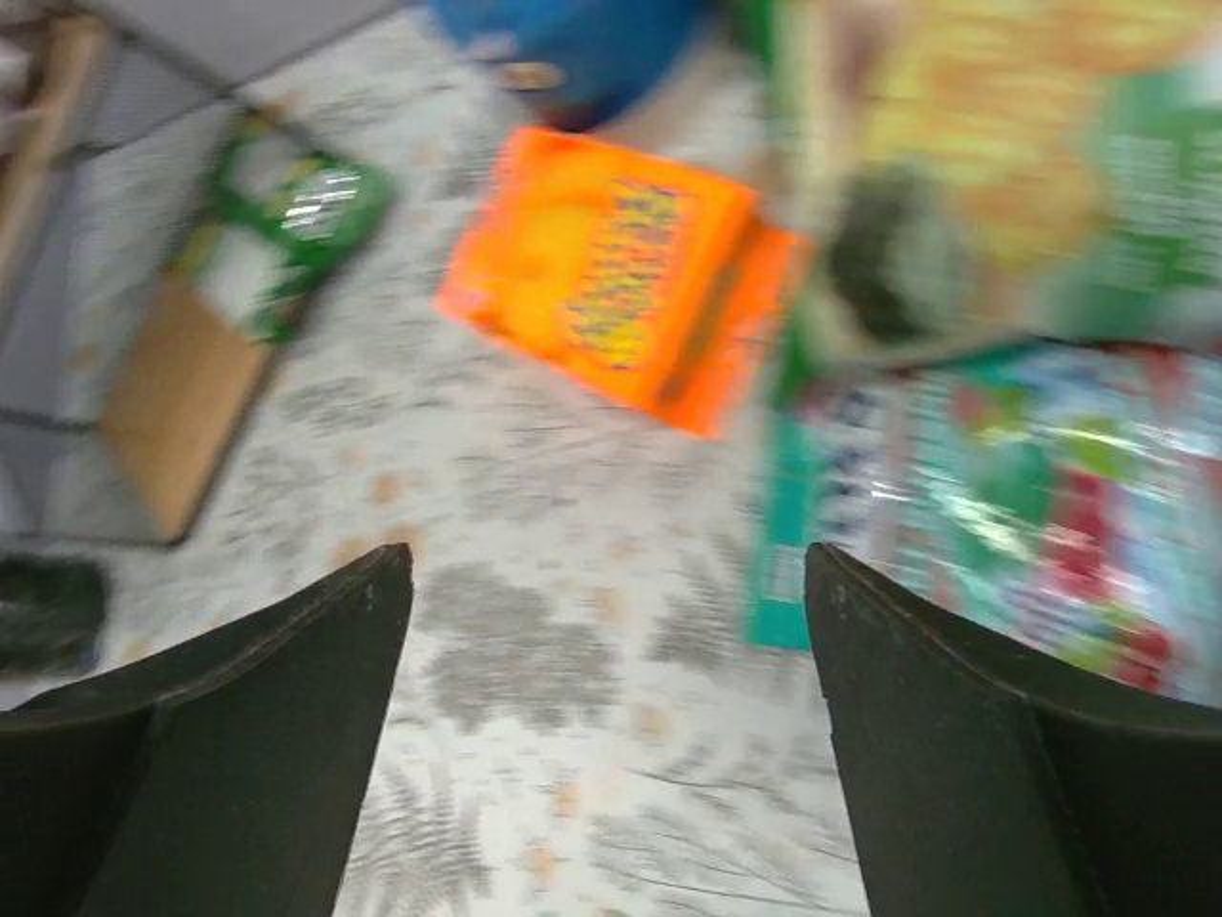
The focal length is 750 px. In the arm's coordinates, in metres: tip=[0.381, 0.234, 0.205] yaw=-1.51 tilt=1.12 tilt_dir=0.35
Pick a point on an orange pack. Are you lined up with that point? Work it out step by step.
Orange pack: at (621, 266)
Spot straight below the gripper: (840, 579)
Error right in the picture ~ -0.078 m
Error up in the picture ~ 0.137 m
Picture right, in the arm's axes = (cos(yaw), sin(yaw)) = (cos(-1.51), sin(-1.51)) = (0.061, -0.998)
Picture up, in the arm's axes = (-sin(yaw), cos(yaw)) = (0.998, 0.061)
Move = error right * picture right + error up * picture up = -0.078 * (0.061, -0.998) + 0.137 * (0.998, 0.061) = (0.132, 0.086) m
Target = tip + move = (0.381, 0.234) + (0.132, 0.086) = (0.513, 0.320) m
Length of the move = sqrt(0.132**2 + 0.086**2) = 0.158 m
Lined up (within 0.02 m)? 0.158 >= 0.02, so no
